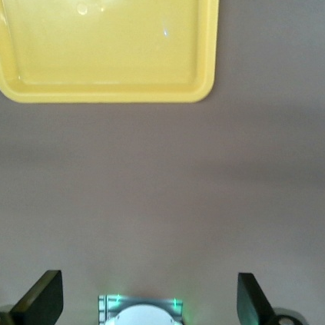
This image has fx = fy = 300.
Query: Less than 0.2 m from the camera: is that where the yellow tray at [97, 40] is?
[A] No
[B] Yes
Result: [A] No
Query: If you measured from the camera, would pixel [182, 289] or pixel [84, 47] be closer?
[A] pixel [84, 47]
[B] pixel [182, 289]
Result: [A] pixel [84, 47]
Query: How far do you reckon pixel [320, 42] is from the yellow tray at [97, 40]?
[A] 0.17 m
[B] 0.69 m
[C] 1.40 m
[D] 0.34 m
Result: [D] 0.34 m
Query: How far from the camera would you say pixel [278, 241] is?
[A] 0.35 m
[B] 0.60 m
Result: [B] 0.60 m
